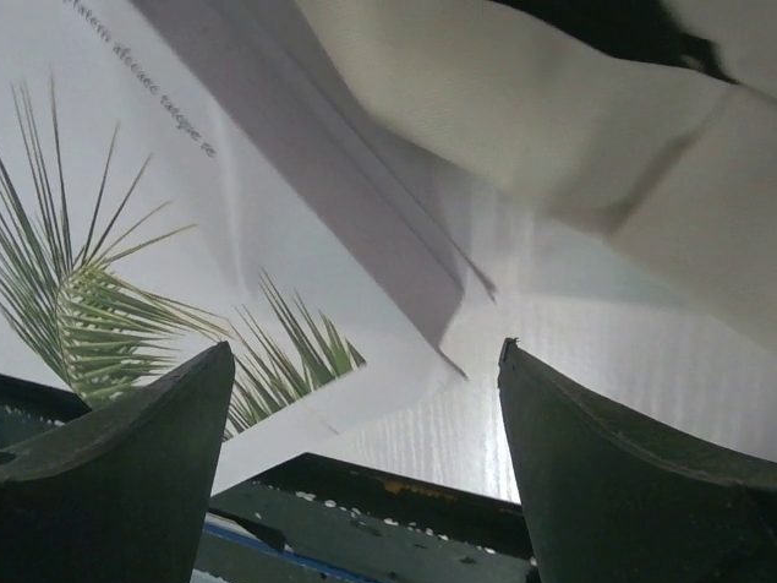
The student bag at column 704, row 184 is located ten centimetres from the end effector's fingertips.
